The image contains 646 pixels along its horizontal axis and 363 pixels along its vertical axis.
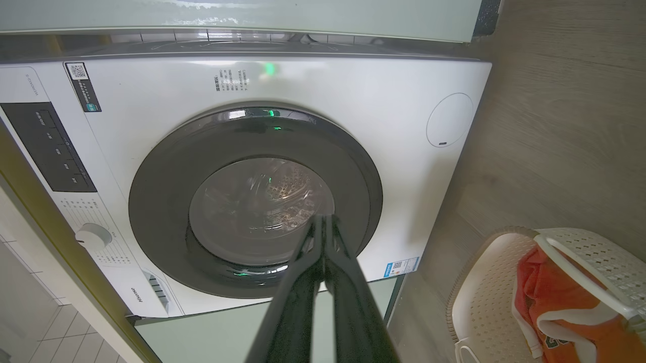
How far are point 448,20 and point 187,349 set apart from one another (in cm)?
103.7

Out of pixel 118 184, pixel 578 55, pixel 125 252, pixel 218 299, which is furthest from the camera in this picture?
pixel 218 299

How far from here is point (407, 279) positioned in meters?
0.768

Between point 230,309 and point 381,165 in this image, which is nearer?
point 381,165

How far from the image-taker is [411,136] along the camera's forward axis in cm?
46.9

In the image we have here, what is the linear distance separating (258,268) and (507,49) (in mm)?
672

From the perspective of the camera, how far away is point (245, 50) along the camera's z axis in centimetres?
37.3

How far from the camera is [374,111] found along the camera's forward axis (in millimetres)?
430

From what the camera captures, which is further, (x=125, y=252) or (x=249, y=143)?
(x=125, y=252)

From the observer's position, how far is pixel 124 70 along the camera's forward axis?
1.130ft

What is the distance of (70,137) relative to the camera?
0.377 metres

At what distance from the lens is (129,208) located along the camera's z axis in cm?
41.5

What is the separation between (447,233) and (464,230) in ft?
0.202

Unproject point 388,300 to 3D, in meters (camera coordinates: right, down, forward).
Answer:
(0.222, 0.398, 0.806)

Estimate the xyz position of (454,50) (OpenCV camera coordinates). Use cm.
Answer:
(23.2, -22.1, 42.4)

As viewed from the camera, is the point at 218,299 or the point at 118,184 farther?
the point at 218,299

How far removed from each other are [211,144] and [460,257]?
61.8cm

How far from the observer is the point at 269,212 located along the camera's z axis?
1.734 feet

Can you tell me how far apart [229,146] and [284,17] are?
8.01 inches

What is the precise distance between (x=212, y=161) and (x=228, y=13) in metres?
0.214

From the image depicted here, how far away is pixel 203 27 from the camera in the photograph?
13.42 inches

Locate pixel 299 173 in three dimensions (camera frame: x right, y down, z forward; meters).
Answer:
(-0.040, -0.010, 0.478)

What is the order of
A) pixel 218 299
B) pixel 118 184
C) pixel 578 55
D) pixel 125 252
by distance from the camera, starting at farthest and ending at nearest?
pixel 218 299 → pixel 125 252 → pixel 118 184 → pixel 578 55
